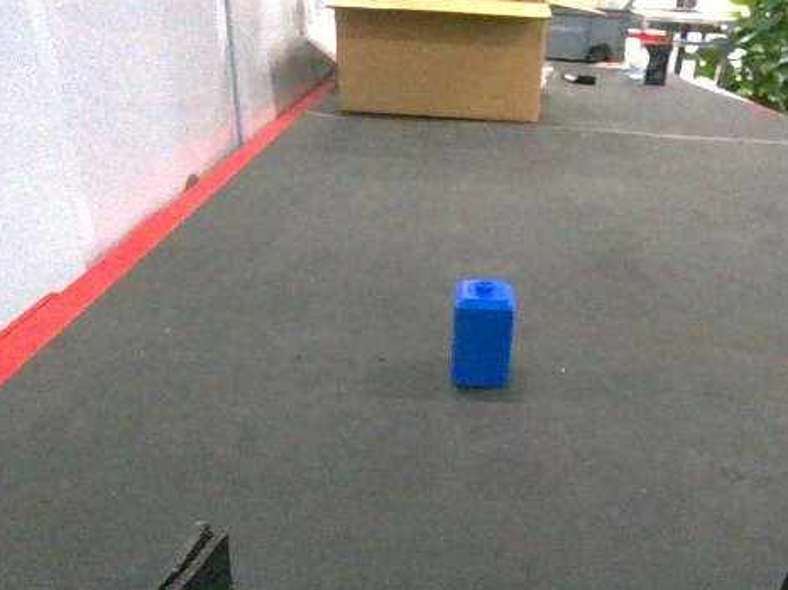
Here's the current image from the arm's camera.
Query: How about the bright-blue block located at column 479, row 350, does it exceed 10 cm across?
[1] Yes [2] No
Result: [2] No
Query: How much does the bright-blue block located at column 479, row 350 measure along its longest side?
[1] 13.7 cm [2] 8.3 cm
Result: [2] 8.3 cm
